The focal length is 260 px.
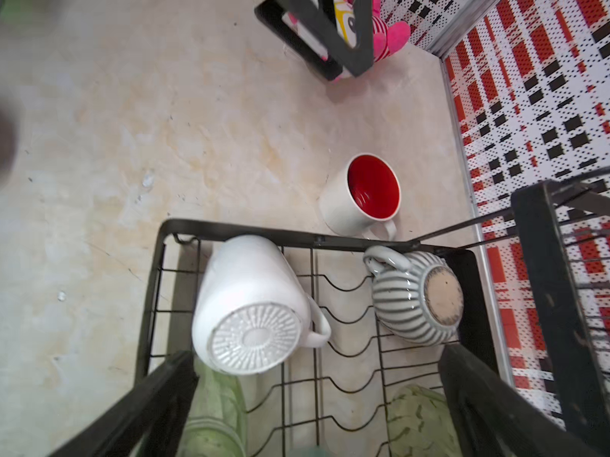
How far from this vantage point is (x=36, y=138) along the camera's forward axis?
0.265 m

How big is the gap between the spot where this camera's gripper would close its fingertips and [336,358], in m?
0.233

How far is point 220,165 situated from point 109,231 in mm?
136

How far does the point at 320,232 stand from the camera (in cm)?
36.2

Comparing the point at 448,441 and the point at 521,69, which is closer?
the point at 448,441

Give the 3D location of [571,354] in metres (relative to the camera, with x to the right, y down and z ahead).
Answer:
(0.121, 0.054, 0.112)

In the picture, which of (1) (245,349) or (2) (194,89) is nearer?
(1) (245,349)

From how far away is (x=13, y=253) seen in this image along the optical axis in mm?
238

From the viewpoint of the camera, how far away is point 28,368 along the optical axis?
0.736ft

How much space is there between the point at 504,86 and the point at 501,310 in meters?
0.431

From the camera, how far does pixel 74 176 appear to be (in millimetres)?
270

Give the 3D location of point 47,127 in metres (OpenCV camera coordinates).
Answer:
(-0.263, -0.097, 0.272)

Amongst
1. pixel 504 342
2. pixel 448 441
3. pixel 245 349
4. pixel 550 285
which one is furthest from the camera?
pixel 504 342

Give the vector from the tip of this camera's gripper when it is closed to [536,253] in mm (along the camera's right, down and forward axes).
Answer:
(115, -37, 32)

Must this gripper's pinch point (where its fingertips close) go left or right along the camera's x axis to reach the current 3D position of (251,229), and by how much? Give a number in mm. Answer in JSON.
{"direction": "left", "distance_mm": 57}

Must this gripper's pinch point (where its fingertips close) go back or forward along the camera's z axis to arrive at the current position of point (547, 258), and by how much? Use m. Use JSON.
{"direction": "forward", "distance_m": 0.028}

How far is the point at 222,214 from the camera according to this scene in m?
0.317

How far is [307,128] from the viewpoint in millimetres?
401

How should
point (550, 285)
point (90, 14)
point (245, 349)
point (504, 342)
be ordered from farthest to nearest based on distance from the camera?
1. point (504, 342)
2. point (90, 14)
3. point (245, 349)
4. point (550, 285)

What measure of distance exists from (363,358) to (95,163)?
1.198ft

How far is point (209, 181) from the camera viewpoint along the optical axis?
321 millimetres

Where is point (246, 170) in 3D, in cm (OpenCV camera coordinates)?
(-7.7, -7.2, 34.3)

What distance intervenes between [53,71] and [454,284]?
1.629ft

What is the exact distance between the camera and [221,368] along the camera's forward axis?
20.6cm

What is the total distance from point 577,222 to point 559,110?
0.186 meters

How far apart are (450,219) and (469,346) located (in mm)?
214
